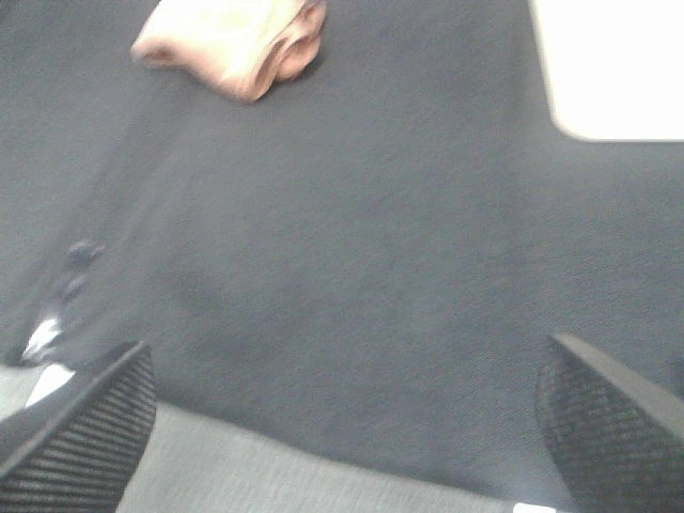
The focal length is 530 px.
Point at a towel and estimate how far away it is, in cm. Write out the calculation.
Location: (241, 45)
Edge pixels: (131, 50), (317, 50)
Apparent span = 317 - 131 = 186 px
Physical span ≈ 18.6 cm
Distance = focal length × physical span / apparent span = 530 × 18.6 / 186 = 53.0 cm
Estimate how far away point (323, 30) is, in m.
0.535
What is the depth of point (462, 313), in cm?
36.2
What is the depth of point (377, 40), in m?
0.521
